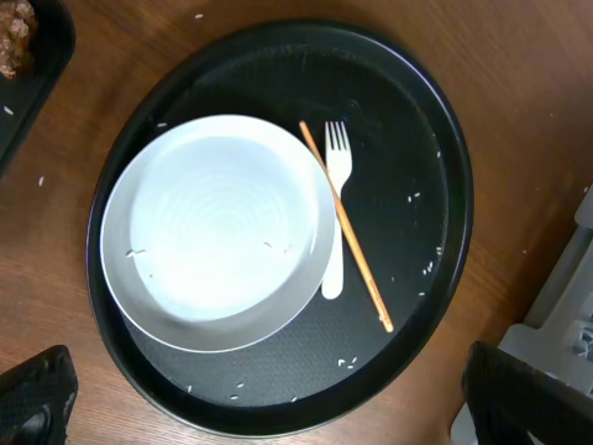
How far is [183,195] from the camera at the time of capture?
0.987 feet

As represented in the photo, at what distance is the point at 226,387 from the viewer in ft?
1.18

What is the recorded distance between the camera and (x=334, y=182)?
0.35 m

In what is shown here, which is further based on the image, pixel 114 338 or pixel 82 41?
pixel 114 338

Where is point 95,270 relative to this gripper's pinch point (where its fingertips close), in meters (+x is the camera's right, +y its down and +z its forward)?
(-0.133, -0.001, 0.174)

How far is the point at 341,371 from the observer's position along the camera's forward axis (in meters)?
0.42

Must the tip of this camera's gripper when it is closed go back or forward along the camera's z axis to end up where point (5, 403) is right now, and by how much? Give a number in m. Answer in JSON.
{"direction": "back", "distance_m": 0.027}

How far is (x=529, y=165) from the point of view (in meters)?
0.48

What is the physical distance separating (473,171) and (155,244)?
33.7cm

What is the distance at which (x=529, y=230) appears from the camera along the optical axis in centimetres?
50.8

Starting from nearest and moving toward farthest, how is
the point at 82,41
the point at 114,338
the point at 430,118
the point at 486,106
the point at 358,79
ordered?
the point at 82,41 → the point at 114,338 → the point at 358,79 → the point at 430,118 → the point at 486,106

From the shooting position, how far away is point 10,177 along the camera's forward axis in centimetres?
24.9

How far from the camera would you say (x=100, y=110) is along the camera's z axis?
26.5cm

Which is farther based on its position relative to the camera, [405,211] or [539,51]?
[539,51]

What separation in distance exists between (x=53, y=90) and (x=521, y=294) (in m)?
0.56

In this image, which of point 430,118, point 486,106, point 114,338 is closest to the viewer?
point 114,338

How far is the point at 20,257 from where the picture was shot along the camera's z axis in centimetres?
26.2

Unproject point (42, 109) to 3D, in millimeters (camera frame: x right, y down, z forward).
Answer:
(-164, -73, 249)

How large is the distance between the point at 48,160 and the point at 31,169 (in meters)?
0.01

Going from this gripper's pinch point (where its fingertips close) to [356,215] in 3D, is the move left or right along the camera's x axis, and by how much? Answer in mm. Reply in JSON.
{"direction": "right", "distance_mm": 62}

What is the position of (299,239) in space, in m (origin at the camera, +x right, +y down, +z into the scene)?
(0.002, 0.015, 0.355)

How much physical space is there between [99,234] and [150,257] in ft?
0.15

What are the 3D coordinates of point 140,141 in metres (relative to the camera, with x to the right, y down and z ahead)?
(-0.108, -0.056, 0.272)

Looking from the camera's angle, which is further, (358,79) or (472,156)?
(472,156)

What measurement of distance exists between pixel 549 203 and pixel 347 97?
329 millimetres

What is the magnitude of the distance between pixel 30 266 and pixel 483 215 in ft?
1.46

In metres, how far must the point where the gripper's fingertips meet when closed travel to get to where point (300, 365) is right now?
0.32
